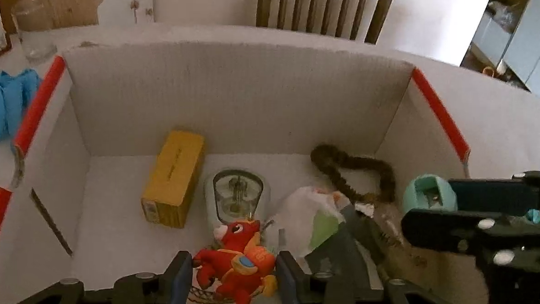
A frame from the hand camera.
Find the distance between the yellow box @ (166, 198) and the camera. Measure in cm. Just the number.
23.3
